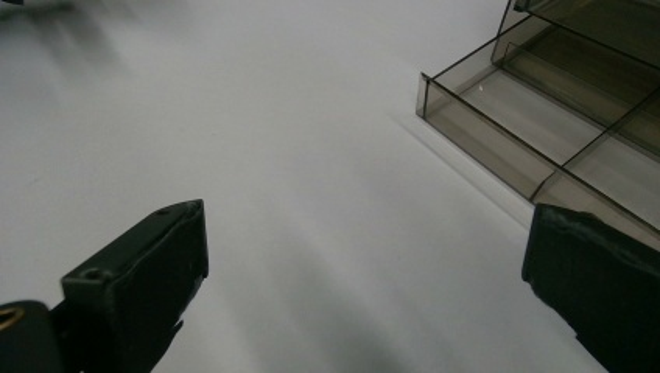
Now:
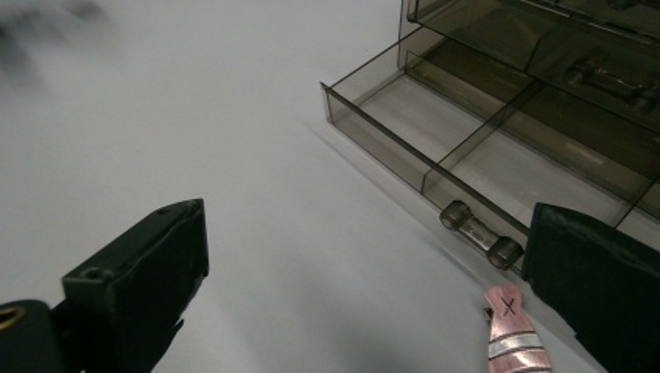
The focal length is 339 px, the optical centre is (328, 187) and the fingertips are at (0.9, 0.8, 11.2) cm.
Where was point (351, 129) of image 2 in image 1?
[443, 125]
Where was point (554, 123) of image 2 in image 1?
out of view
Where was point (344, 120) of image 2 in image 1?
[436, 114]
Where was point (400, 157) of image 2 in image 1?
[502, 159]
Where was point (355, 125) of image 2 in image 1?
[448, 120]
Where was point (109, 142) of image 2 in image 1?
[184, 124]
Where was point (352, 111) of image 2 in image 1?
[453, 103]
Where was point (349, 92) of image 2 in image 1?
[445, 85]
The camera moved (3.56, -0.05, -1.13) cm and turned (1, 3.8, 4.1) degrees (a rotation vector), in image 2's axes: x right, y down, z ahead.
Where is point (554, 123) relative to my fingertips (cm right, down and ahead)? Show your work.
In image 1: out of view, so can't triangulate
Depth ~ 19.0 cm
Right of the camera = (x - centre x) * depth / focal length = (554 - 328) * 19.0 / 339 = 12.7 cm
Down from the camera = (y - centre y) * depth / focal length = (123 - 187) * 19.0 / 339 = -3.6 cm
From the fingertips = (right, down, depth) - fingertips = (12.7, -3.6, 19.0) - (0.9, 0.8, 11.2) = (11.8, -4.4, 7.8) cm
Is that point where the fingertips would close? no
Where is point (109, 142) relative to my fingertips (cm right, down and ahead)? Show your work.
In image 1: (184, 124)
Lens distortion: small
Without the rotation = (184, 124) rotated by (-1, -3.8, -4.1) degrees = (153, 140)
Parallax in x = 153 - 109 = 44 px
Pixels from centre = 153 - 328 = -175 px
Depth = (focal length * move right - pixels from centre * move ahead) / parallax = (339 * 3.56 - (-175) * (-1.13)) / 44 = (1206.84 - 197.75) / 44 = 1009.09 / 44 = 22.9 cm
Right of the camera = (x - centre x) * depth / focal length = (109 - 328) * 22.9 / 339 = -14.8 cm
Down from the camera = (y - centre y) * depth / focal length = (142 - 187) * 22.9 / 339 = -3.0 cm
From the fingertips = (right, down, depth) - fingertips = (-14.8, -3.0, 22.9) - (0.9, 0.8, 11.2) = (-15.7, -3.8, 11.7) cm
Is that point where the fingertips would close? no
